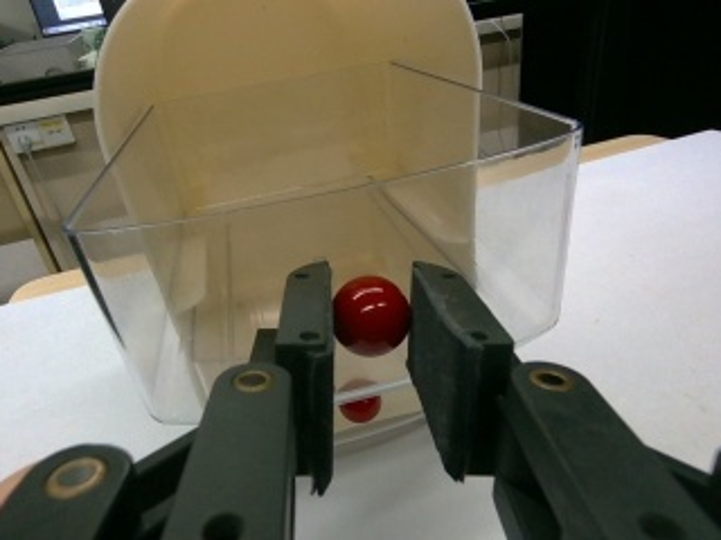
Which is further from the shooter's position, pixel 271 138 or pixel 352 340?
pixel 271 138

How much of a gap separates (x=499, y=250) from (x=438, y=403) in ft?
0.124

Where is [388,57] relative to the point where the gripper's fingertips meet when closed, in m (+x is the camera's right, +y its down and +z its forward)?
(0.011, -0.117, 0.137)

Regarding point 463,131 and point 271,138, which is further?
point 271,138

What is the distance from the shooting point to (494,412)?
0.078 m

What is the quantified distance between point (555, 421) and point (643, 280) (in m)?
0.327

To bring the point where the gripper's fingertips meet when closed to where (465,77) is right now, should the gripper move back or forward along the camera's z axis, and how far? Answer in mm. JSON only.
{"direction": "forward", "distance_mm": 64}

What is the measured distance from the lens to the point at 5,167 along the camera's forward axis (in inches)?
51.49

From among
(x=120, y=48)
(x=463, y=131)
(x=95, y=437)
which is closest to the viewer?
(x=120, y=48)

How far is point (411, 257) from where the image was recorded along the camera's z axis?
100 millimetres

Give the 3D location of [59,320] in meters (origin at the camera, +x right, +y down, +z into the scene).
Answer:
(-0.245, 0.041, 0.382)

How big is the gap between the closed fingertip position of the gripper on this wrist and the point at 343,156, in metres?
0.211

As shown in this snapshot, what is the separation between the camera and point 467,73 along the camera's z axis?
0.577ft

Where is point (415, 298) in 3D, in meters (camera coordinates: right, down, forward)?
(0.011, 0.005, 0.096)

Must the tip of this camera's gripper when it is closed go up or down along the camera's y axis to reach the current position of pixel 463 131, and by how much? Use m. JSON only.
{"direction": "up", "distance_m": 0.059}

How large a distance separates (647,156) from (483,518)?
0.478m

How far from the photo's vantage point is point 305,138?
0.299 m

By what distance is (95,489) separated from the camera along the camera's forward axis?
52 millimetres

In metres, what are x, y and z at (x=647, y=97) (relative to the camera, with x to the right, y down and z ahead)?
(0.729, -0.439, 1.282)

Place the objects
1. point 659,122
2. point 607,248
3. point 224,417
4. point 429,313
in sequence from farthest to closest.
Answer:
point 659,122, point 607,248, point 429,313, point 224,417

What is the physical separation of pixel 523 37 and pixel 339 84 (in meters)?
1.430

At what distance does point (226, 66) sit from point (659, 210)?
37.2 centimetres

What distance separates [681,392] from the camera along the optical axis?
25.4cm

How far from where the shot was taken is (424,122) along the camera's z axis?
0.222 m

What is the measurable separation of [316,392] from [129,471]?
28mm

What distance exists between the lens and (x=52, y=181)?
53.47 inches

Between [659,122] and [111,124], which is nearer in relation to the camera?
[111,124]
